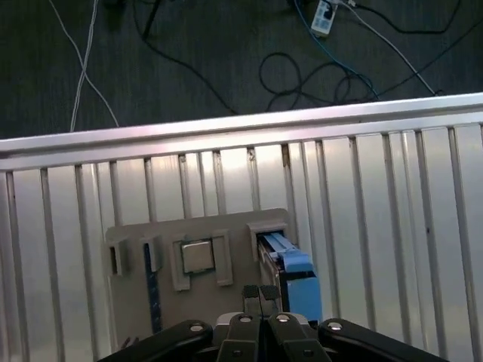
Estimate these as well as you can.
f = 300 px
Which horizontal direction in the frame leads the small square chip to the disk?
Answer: right
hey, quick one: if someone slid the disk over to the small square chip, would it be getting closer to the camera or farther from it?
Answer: farther
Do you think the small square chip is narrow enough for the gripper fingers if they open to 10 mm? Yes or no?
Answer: No
